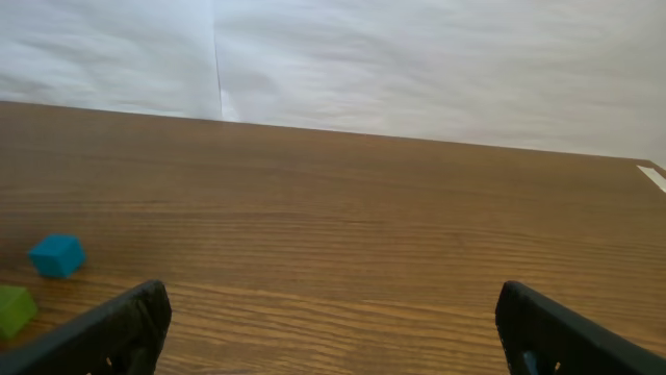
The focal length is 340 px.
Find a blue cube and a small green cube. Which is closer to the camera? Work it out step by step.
Blue cube: pixel (56, 255), depth ≈ 29.5 cm
Small green cube: pixel (17, 303), depth ≈ 25.5 cm
Depths: 25.5 < 29.5
Closer: small green cube
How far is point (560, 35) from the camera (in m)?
0.513
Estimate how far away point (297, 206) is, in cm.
42.7
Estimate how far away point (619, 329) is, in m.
0.304
